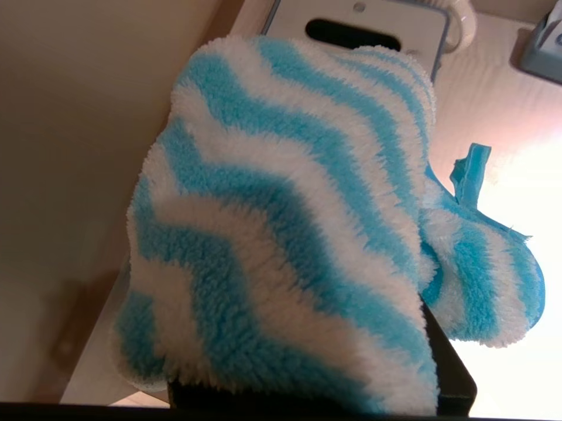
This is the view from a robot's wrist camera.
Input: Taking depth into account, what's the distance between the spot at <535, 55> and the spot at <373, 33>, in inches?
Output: 8.0 inches.
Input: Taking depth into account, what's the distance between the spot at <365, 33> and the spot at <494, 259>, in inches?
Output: 11.7 inches.
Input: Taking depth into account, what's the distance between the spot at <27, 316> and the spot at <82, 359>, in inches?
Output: 2.1 inches.
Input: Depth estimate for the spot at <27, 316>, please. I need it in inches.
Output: 7.2 inches.
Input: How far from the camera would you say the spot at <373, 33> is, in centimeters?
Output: 34.8 centimeters.
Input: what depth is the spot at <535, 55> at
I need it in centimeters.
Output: 41.9 centimeters.
